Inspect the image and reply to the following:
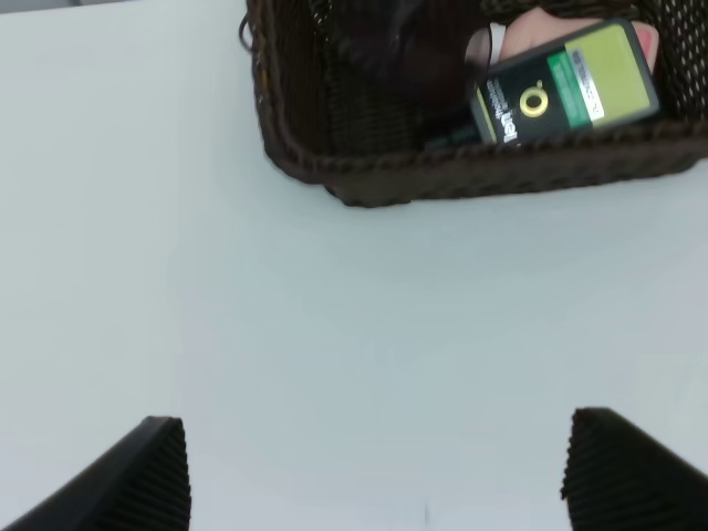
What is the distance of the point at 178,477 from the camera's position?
0.115 m

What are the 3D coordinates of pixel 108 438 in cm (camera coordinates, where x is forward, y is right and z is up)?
(42.2, -15.6, -10.5)

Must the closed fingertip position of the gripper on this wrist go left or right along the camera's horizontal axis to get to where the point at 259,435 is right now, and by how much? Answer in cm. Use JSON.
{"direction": "left", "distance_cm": 6.6}

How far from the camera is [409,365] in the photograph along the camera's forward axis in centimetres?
42.9

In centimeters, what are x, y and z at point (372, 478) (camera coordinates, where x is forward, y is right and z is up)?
(41.0, 0.7, -12.7)

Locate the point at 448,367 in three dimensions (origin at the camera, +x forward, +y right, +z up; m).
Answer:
(0.428, 0.057, -0.062)

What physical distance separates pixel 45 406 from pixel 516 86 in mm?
355

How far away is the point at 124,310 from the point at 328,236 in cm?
14.3

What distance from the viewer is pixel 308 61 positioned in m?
0.447

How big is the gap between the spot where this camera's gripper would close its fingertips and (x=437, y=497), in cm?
30.4

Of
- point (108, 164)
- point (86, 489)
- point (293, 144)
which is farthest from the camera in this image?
point (108, 164)

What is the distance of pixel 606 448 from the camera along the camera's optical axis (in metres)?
0.104

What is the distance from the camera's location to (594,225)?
1.487 ft

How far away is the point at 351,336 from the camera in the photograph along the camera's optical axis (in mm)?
436

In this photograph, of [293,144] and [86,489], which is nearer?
[86,489]

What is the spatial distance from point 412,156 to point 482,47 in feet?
0.421

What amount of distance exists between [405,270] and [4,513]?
0.952 feet

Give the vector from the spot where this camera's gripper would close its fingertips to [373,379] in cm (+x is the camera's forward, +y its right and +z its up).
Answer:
(30.4, 0.5, -4.0)

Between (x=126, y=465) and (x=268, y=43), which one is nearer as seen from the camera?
(x=126, y=465)

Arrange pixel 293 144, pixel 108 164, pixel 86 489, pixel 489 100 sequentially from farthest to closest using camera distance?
pixel 108 164 > pixel 489 100 > pixel 293 144 > pixel 86 489

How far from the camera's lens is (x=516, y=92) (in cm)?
41.2

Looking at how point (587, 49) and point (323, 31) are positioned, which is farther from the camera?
point (323, 31)

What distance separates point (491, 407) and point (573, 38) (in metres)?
0.232

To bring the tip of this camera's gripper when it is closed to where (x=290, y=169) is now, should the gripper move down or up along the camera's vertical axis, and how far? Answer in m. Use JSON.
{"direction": "up", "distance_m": 0.085}

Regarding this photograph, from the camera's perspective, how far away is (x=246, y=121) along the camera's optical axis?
1.587 ft

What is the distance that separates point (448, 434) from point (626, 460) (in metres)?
0.327

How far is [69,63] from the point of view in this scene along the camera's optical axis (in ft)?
1.648
